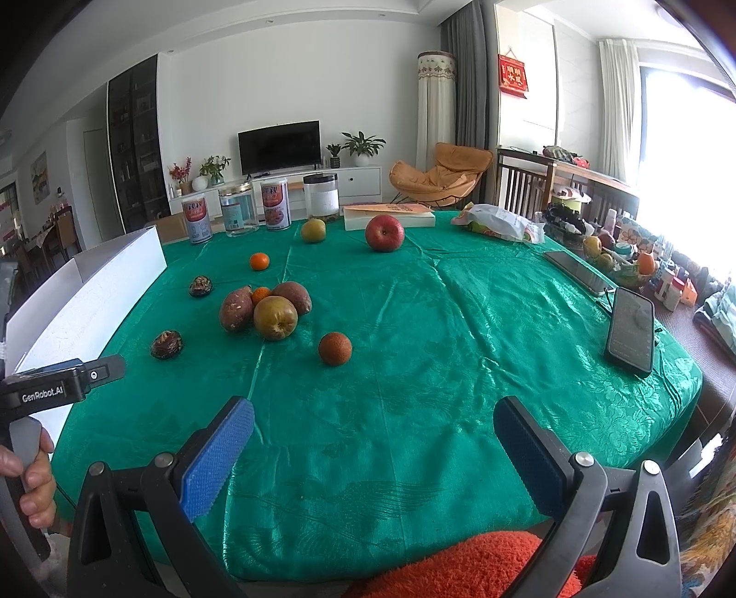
<question>What distance separates the surface at (573,193) from the camera? Answer in a sentence.</question>
<answer>Its depth is about 152.2 centimeters.</answer>
<question>What distance separates the surface at (388,275) from the camera? Answer in a sentence.</question>
<answer>Its depth is about 42.4 centimeters.</answer>
<question>What distance separates the surface at (330,510) from the camera? Answer in a sentence.</question>
<answer>Its depth is about 15.8 centimeters.</answer>
